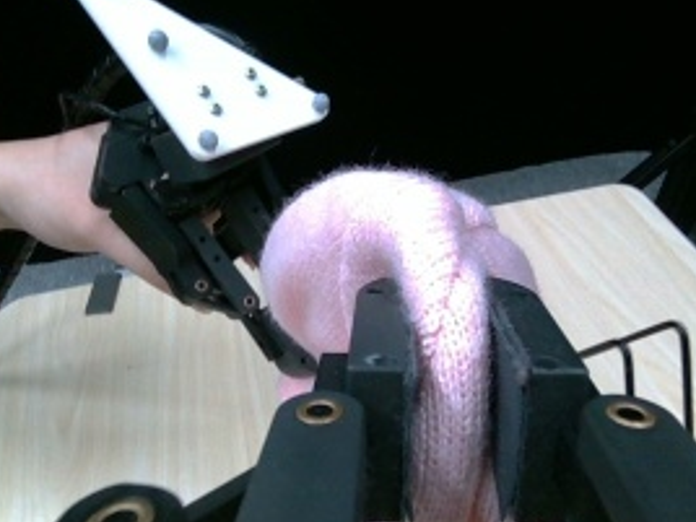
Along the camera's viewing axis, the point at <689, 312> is 44.0 cm out.
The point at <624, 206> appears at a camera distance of 54.1 cm.
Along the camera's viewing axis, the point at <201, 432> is 38.9 cm out.
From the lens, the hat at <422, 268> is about 9.3 cm away.
